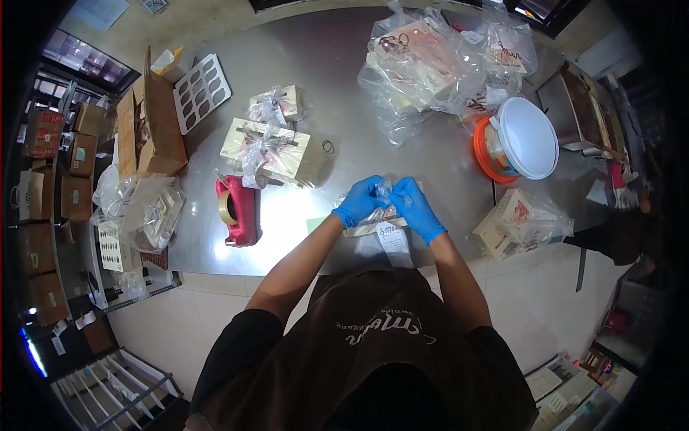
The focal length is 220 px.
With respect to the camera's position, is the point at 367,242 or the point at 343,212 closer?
the point at 343,212

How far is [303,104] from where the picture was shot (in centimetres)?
60.7

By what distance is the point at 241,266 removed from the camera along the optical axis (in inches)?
25.64

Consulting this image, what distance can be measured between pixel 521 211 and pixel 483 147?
224 millimetres

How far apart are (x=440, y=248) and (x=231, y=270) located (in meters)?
0.626

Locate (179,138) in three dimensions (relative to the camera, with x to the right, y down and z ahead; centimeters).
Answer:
(-59.6, -27.7, 62.3)

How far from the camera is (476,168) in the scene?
58.2 centimetres

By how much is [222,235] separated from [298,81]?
0.571 m

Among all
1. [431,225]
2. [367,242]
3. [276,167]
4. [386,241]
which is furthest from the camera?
[367,242]

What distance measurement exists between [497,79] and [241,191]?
83.5 cm

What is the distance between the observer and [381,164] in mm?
603

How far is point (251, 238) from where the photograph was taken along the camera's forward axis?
59.4 cm

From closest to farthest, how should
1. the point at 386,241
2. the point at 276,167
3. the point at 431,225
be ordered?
the point at 431,225 < the point at 276,167 < the point at 386,241

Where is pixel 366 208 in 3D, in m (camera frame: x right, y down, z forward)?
(0.056, -0.011, 0.469)

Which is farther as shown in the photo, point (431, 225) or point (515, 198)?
point (515, 198)

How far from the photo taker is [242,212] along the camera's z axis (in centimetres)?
56.2

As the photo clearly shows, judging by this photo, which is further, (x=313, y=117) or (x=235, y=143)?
(x=313, y=117)

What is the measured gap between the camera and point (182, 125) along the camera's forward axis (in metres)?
0.652

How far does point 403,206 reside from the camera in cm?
44.3

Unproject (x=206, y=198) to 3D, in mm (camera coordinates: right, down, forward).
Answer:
(-458, -52, 650)

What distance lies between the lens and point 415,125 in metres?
0.556

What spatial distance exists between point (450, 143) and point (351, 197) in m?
0.378

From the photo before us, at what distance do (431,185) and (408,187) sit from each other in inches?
7.50
